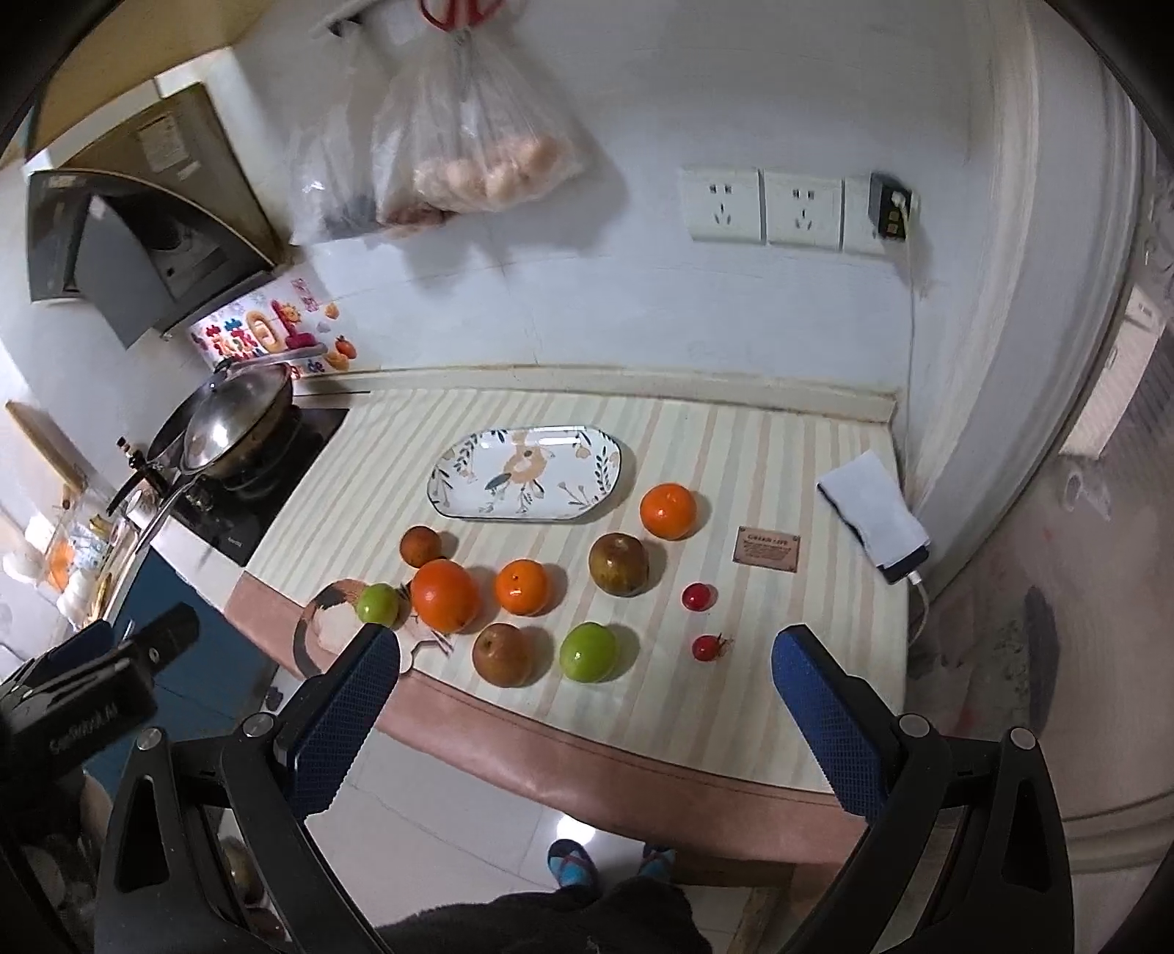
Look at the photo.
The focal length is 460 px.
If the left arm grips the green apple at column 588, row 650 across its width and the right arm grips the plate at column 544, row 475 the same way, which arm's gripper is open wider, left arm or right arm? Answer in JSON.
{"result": "right arm"}

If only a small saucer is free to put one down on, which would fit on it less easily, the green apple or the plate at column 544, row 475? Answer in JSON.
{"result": "the plate"}

